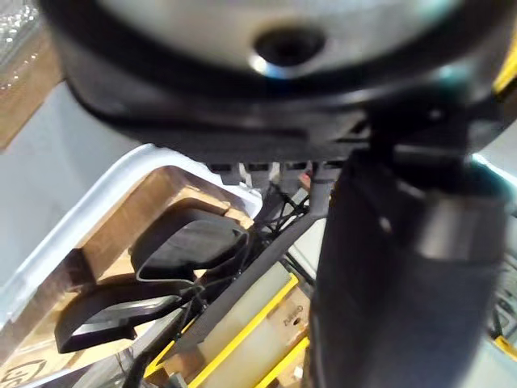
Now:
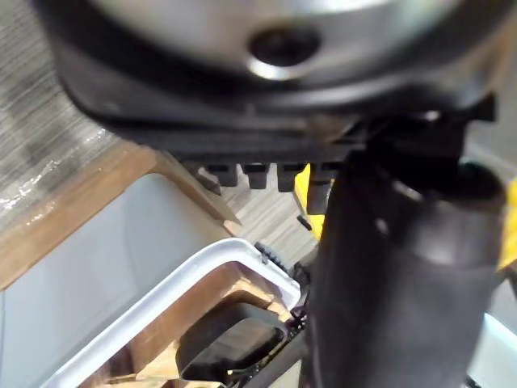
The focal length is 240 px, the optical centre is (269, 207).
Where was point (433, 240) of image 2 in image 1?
moved
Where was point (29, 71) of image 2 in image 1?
out of view
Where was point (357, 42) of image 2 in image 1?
moved
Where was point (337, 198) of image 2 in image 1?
on the gripper
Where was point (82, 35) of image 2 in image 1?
on the gripper
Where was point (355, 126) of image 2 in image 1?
on the gripper
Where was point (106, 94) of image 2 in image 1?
on the gripper
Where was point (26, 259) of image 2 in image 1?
out of view
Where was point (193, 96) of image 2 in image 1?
on the gripper
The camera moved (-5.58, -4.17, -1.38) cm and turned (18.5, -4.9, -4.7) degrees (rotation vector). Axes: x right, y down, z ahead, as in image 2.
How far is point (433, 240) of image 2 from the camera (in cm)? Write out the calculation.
Same point in image 1: it moved, so can't triangulate
Depth by eye ≈ 4.2 cm
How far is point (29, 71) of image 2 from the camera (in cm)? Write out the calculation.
Same point in image 1: out of view, so can't triangulate
Depth by eye ≈ 47.3 cm
